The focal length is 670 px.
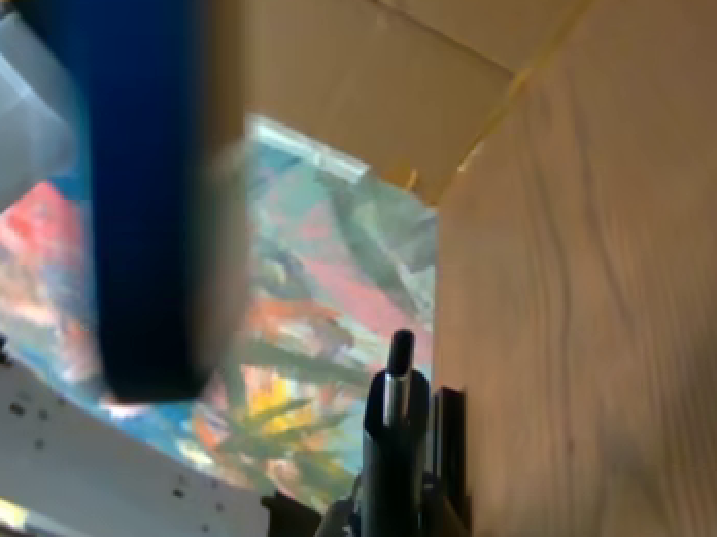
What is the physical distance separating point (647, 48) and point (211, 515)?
1.592ft

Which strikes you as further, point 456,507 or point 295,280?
point 295,280

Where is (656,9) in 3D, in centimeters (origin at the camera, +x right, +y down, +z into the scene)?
(24.6, -21.4, 55.6)

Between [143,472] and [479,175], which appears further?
[479,175]

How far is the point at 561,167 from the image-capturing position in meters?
0.605

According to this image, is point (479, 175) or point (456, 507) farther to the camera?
point (479, 175)

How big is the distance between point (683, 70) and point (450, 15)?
0.317m

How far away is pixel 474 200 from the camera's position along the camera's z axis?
770 millimetres

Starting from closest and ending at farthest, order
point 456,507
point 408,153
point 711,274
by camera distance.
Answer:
point 711,274, point 456,507, point 408,153

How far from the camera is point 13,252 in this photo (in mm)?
1104

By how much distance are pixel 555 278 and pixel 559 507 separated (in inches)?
7.51

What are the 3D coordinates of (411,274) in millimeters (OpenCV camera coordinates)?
(82, 11, 1037)

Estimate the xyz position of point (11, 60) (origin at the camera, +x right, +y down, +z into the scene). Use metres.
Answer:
(-0.122, -0.073, 0.240)

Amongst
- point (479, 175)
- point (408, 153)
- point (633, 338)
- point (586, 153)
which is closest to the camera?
point (633, 338)

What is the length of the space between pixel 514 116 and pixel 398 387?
0.733 m

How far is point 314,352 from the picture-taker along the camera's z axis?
120.3 centimetres

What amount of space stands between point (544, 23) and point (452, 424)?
44.3 cm

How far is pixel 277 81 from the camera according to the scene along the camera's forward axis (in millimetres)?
831

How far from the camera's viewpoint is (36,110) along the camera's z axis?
25.0 cm

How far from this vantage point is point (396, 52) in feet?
2.560

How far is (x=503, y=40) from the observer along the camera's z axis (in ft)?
2.454

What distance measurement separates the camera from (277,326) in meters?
1.166

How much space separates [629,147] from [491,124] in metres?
0.321
